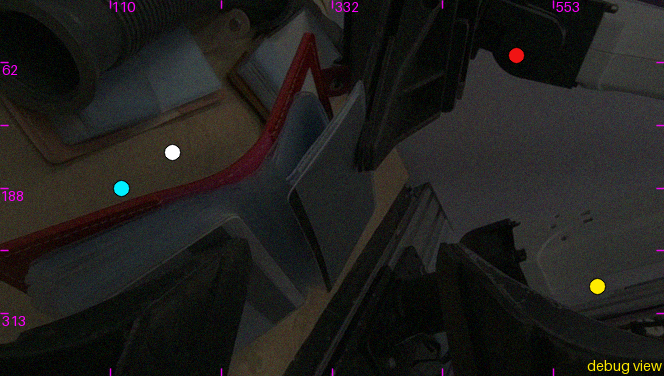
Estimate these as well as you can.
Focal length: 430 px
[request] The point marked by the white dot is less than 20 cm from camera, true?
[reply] nope
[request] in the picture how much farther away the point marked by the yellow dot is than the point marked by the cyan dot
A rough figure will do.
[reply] 42 cm
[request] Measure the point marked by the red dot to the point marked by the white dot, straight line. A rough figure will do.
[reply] 24 cm
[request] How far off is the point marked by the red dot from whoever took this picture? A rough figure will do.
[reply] 27 cm
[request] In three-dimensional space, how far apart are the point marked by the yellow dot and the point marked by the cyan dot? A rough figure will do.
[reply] 72 cm
